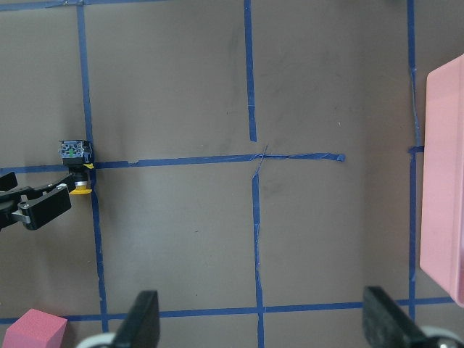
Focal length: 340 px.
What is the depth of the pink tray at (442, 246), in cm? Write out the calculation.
Actual size ~ 29.7 cm
Edges: (441, 66), (441, 286)
Size in the image = 286 - 66 = 220 px
Depth = focal length * actual size / size in the image = 340 * 29.7 / 220 = 45.9 cm
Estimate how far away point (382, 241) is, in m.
0.512
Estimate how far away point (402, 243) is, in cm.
51.2
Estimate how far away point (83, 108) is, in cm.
49.9
